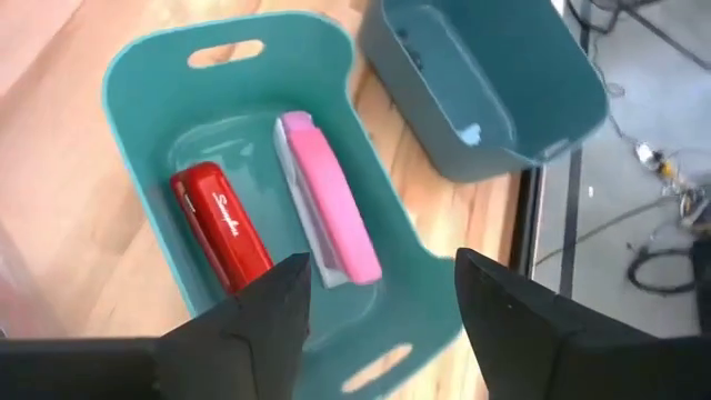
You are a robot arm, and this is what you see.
> How far does the hand need to go straight ahead to be even with the pink stapler at [329, 216] (cm)? Answer in a sentence.
Along where the gripper points, the separation between its tips and the pink stapler at [329, 216] is 17.6 centimetres.
> Quick one: fingertip distance to the red stapler at [220, 223] (cm)? Answer in a sentence.
The red stapler at [220, 223] sits 20.2 centimetres from the gripper's fingertips.
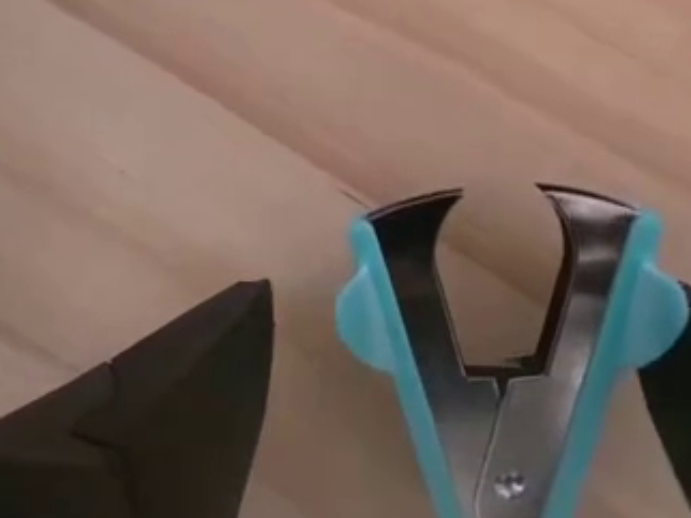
> Quick one: fingertip distance to the blue stapler remover (cm)? Answer in a sentence.
The blue stapler remover sits 1.9 centimetres from the gripper's fingertips.
